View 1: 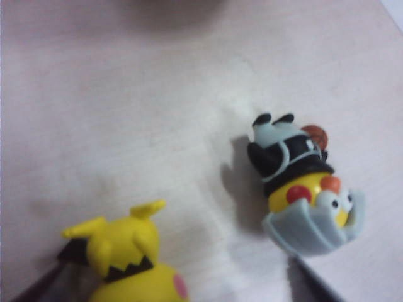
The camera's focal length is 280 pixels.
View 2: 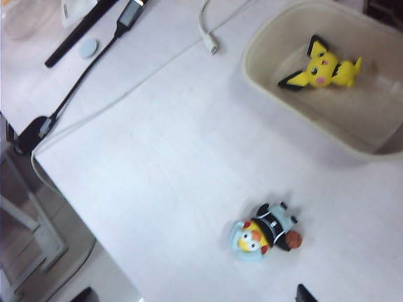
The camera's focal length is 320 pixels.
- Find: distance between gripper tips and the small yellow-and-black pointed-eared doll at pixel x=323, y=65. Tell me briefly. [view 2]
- That's about 27.3 centimeters.
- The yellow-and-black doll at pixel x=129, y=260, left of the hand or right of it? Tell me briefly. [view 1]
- Left, as far as I can tell.
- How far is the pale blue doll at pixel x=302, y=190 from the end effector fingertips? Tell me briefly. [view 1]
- The gap is 5.1 centimeters.
